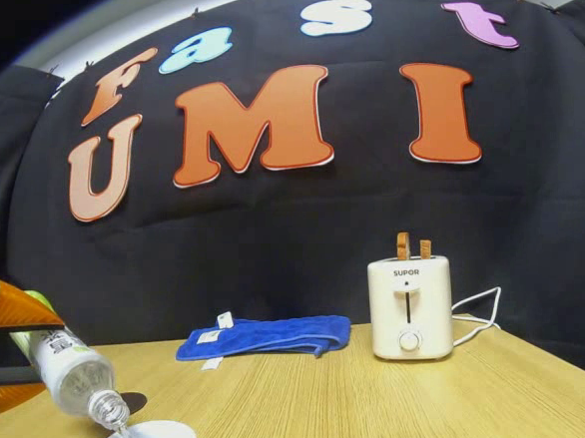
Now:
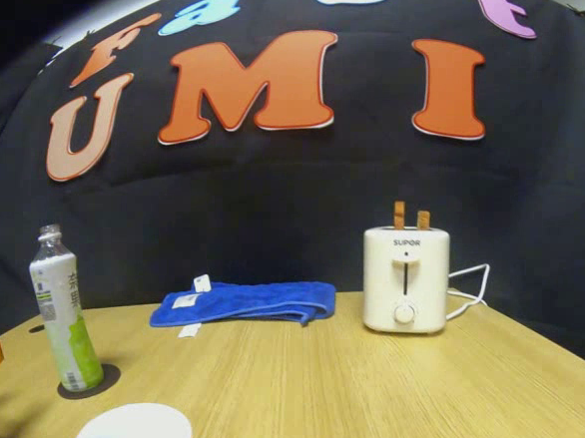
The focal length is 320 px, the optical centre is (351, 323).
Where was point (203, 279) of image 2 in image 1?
[226, 316]
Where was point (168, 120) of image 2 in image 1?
[180, 163]
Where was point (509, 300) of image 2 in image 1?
[522, 321]
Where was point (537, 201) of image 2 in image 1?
[540, 218]
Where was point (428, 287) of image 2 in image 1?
[431, 315]
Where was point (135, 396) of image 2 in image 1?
[155, 418]
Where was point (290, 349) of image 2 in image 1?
[302, 379]
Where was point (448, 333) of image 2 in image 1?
[456, 358]
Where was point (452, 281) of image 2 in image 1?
[463, 307]
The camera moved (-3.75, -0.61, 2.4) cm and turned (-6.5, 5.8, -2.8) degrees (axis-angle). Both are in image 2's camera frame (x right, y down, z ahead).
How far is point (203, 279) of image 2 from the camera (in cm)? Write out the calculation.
In image 1: (226, 316)
Lens distortion: too large to triangulate
Depth ~ 69.9 cm
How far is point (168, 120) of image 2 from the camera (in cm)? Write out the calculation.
In image 1: (180, 163)
Lens distortion: too large to triangulate
Depth ~ 48.9 cm
